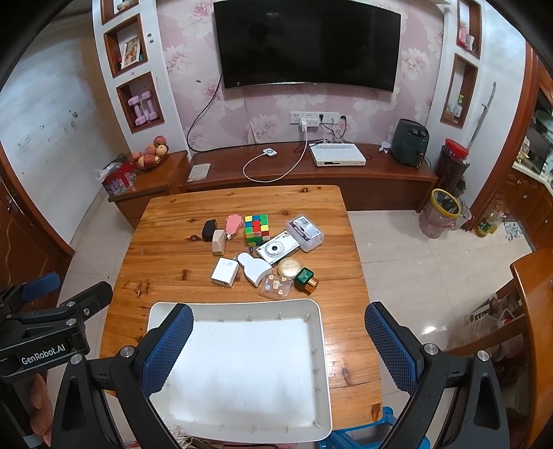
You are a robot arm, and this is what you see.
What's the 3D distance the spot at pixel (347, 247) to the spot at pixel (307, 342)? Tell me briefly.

24.5 centimeters or so.

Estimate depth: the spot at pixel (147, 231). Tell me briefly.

Looks like 55.2 centimeters.

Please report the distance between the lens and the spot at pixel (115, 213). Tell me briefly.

Around 157.7 centimeters.

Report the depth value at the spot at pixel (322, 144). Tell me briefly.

The depth is 124.8 centimeters.

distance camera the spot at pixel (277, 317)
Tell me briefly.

Around 39.5 centimeters.

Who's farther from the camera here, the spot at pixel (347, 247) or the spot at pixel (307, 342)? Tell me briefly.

Farther: the spot at pixel (347, 247)

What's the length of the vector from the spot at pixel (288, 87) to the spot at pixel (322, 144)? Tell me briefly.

I get 43.1 centimeters.

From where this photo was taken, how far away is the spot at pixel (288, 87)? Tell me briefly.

It's 103.3 centimeters away.

